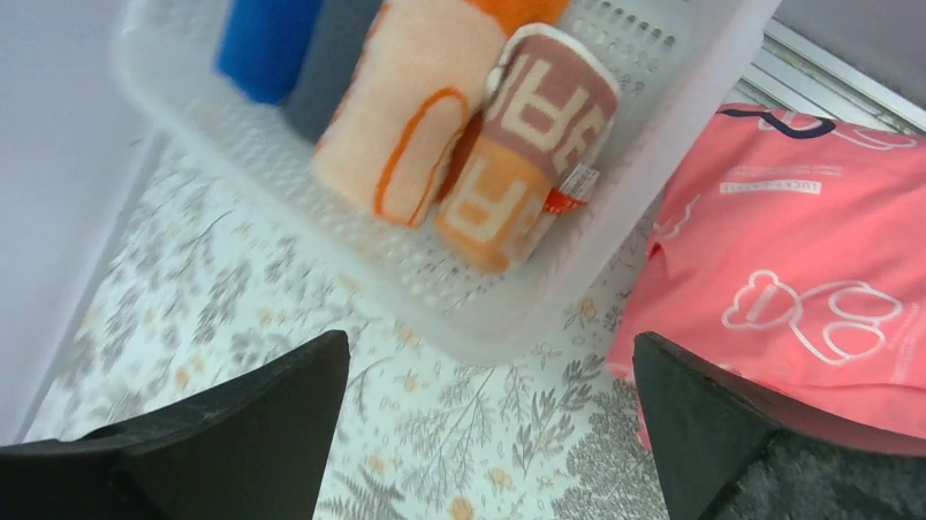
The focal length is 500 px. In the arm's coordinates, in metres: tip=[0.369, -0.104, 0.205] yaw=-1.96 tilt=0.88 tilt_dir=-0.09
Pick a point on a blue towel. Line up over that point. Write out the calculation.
Blue towel: pixel (270, 23)
Spot straight below the gripper: (561, 306)
Error right in the picture ≈ -0.202 m
Error up in the picture ≈ 0.177 m
Picture right, in the arm's axes = (cos(yaw), sin(yaw)) = (cos(-1.96), sin(-1.96)) = (-0.379, -0.925)
Picture up, in the arm's axes = (-sin(yaw), cos(yaw)) = (0.925, -0.379)
Move = error right × picture right + error up × picture up = -0.202 × (-0.379, -0.925) + 0.177 × (0.925, -0.379) = (0.240, 0.120) m
Target = tip + move = (0.369, -0.104) + (0.240, 0.120) = (0.609, 0.016) m
Length of the move = √(0.240² + 0.120²) = 0.268 m
Already lined up (within 0.02 m)? 0.268 ≥ 0.02, so no
